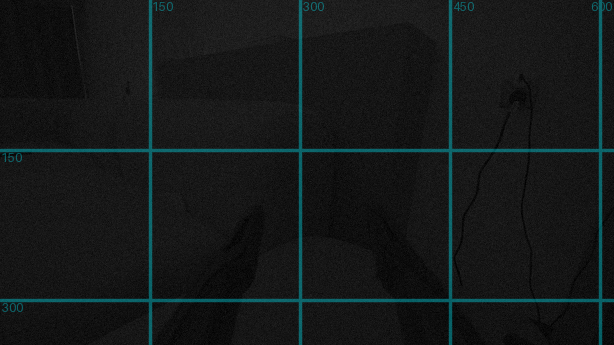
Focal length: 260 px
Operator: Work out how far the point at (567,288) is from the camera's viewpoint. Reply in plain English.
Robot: I'd estimate 0.691 m.
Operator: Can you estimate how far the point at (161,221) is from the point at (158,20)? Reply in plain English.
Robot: Looks like 1.398 m.
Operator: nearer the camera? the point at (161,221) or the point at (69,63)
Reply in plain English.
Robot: The point at (161,221) is nearer the lens.
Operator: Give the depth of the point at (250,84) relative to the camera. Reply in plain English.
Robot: Somewhere near 1.092 m.
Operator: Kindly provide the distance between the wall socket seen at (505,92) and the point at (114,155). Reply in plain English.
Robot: I'd say 1.698 m.
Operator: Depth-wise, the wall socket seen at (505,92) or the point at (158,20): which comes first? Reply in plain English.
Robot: I'd say the wall socket seen at (505,92).
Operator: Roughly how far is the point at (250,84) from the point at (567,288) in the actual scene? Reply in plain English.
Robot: The distance is about 1.269 m.
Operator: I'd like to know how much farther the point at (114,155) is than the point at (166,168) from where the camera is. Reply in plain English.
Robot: By about 0.398 m.
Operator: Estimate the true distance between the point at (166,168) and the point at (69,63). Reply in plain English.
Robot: It comes to 2.775 m.
